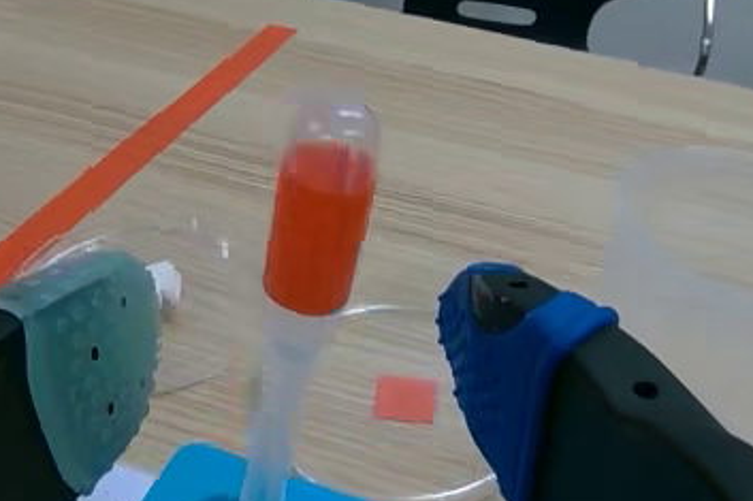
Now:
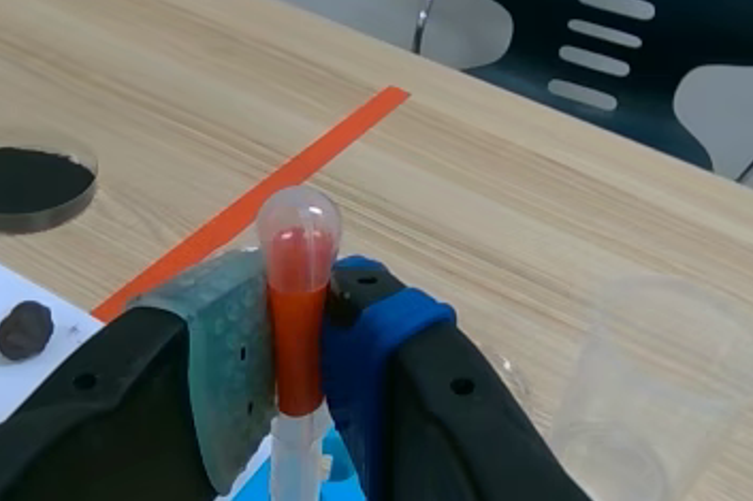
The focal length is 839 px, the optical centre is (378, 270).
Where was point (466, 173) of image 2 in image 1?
[382, 108]
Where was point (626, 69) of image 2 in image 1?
[531, 16]
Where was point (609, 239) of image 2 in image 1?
[579, 160]
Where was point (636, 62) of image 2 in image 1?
[542, 7]
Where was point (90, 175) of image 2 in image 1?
out of view
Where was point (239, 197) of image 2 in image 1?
[80, 174]
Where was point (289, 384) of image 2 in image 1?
moved
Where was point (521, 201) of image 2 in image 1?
[459, 131]
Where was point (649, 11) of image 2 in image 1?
out of view
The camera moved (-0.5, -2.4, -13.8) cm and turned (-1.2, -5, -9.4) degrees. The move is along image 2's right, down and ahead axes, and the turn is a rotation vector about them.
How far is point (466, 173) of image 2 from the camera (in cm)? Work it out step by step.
In image 1: (382, 108)
Lens distortion: small
Corrected for the turn = (382, 108) rotated by (1.2, 5, 9.4) degrees = (483, 98)
Shift in y = 98 − 173 = -75 px
Pixels from centre = 98 − 270 = -172 px
Depth = (focal length × move down − pixels from centre × move ahead) / shift = (839 × (-2.4) − (-172) × (-13.8)) / (-75) = (-2013.6 − 2373.6) / (-75) = -4387.2 / (-75) = 58.5 cm
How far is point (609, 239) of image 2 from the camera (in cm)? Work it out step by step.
In image 1: (579, 160)
Lens distortion: small
Corrected for the turn = (579, 160) rotated by (1.2, 5, 9.4) degrees = (676, 180)
Shift in x = 676 − 609 = 67 px
Pixels from centre = 676 − 378 = 298 px
Depth = (focal length × move right − pixels from centre × move ahead) / shift = (839 × (-0.5) − 298 × (-13.8)) / 67 = (-419.5 − (-4112.4)) / 67 = 3692.9 / 67 = 55.1 cm
